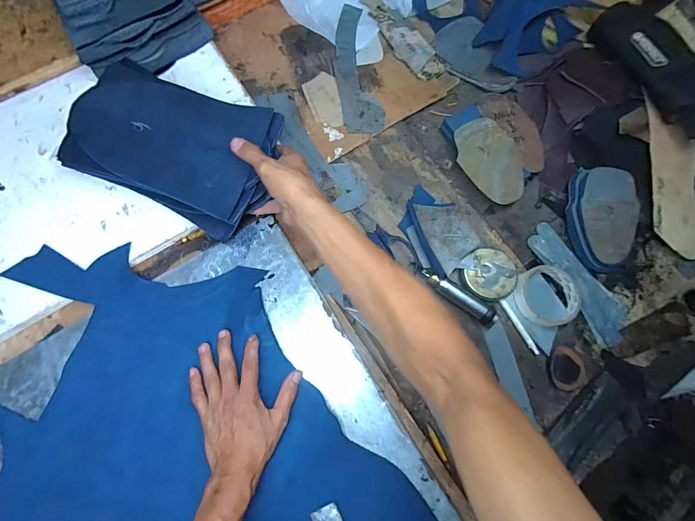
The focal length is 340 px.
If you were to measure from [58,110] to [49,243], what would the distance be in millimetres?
205

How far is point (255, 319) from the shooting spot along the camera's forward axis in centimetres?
46.1

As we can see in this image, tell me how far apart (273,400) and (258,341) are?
0.077m

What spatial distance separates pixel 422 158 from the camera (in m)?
0.558

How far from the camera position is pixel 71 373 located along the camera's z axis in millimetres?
435

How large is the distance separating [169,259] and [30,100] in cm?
32.0

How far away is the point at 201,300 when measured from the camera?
1.547ft

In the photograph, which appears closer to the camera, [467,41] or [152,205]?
[152,205]

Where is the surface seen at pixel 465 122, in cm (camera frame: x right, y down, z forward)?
(19.5, -22.7, 55.7)

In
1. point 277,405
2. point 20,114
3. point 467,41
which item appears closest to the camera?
point 277,405

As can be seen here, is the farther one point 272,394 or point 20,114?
point 20,114

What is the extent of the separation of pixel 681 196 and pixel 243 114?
27.00 inches

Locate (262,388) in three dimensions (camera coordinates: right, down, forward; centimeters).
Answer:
(-10.7, 16.1, 42.5)

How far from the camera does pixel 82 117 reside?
0.450 metres

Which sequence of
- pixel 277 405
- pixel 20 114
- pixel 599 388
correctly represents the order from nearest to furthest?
pixel 277 405 → pixel 599 388 → pixel 20 114

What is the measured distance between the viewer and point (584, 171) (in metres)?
0.538

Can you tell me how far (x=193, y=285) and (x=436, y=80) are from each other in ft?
1.719

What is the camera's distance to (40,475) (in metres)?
0.405

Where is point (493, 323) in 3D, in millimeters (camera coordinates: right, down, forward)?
(203, 88, 472)

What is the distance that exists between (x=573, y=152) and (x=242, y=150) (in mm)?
527

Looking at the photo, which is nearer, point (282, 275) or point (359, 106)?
point (282, 275)

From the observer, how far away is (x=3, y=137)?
49.0 cm

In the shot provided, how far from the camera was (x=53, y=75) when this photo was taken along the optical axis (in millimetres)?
505
